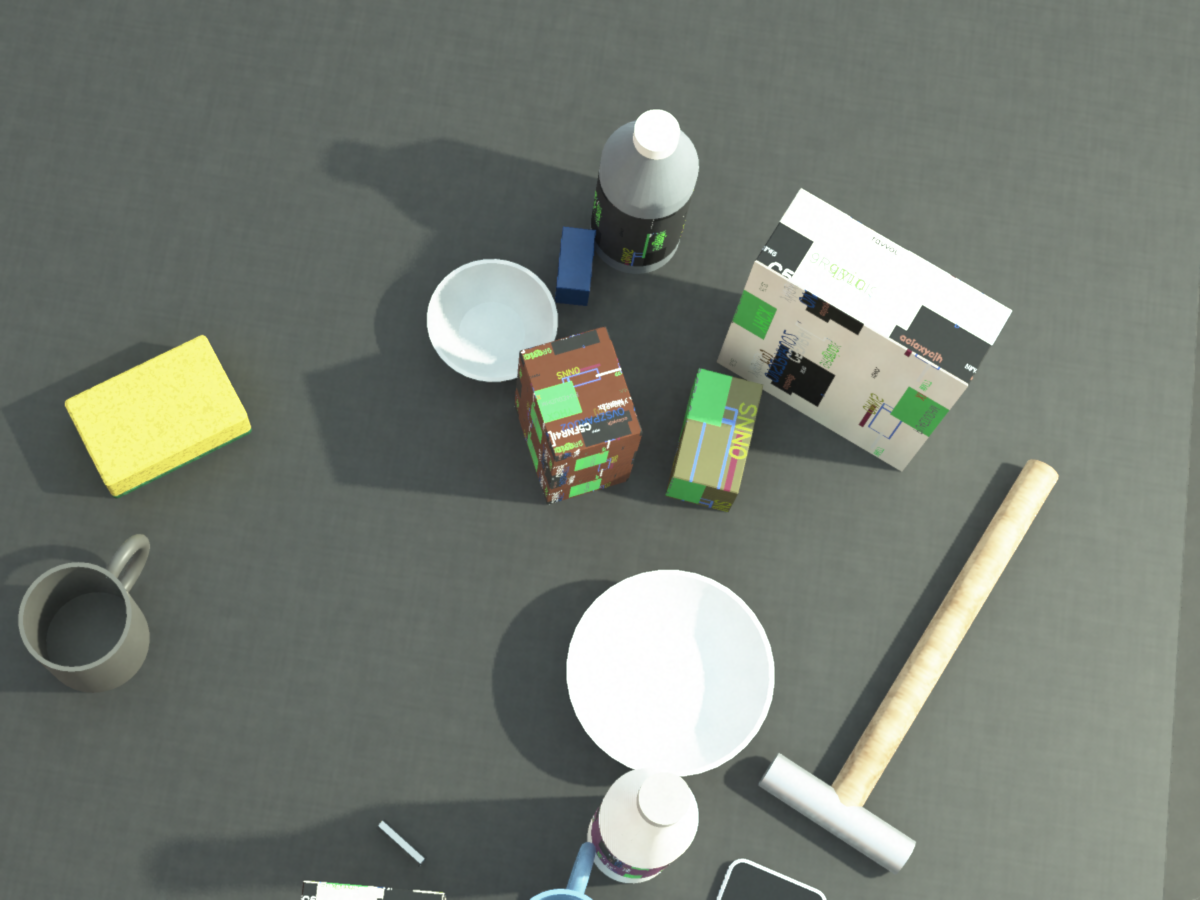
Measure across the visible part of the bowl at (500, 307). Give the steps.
Actual size ≈ 9.0 cm
Edges: (445, 361), (534, 275)
Apparent size = √((534 - 445)² + (361 - 275)²) = 124 px
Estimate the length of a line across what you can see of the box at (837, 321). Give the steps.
Actual size ≈ 15.6 cm
Edges: (751, 271), (961, 393)
Apparent size = √((961 - 751)² + (393 - 271)²) = 243 px
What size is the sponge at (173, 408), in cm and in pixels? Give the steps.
Actual size ≈ 10.7 cm
Edges: (88, 451), (228, 381)
Apparent size = √((228 - 88)² + (451 - 381)²) = 157 px
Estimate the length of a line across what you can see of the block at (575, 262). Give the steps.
Actual size ≈ 5.5 cm
Edges: (571, 304), (579, 228)
Apparent size = √((579 - 571)² + (304 - 228)²) = 76 px
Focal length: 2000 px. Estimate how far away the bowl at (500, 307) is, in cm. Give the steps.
Depth = focal length · actual size / apparent size = 2000 · 9.0 / 124 = 145.2 cm
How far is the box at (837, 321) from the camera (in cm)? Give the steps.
Depth = focal length · actual size / apparent size = 2000 · 15.6 / 243 = 128.4 cm
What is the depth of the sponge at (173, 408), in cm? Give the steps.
Depth = focal length · actual size / apparent size = 2000 · 10.7 / 157 = 136.3 cm
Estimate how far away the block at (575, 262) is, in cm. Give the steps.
Depth = focal length · actual size / apparent size = 2000 · 5.5 / 76 = 144.7 cm
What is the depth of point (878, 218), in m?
1.513
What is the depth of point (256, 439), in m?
1.430
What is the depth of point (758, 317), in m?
1.357
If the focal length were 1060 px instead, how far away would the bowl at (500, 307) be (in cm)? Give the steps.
Depth = focal length · actual size / apparent size = 1060 · 9.0 / 124 = 76.9 cm
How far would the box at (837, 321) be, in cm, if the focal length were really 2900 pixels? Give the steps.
Depth = focal length · actual size / apparent size = 2900 · 15.6 / 243 = 186.2 cm
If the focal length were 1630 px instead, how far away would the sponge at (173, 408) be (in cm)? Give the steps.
Depth = focal length · actual size / apparent size = 1630 · 10.7 / 157 = 111.1 cm
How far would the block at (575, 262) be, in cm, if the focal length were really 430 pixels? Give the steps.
Depth = focal length · actual size / apparent size = 430 · 5.5 / 76 = 31.1 cm
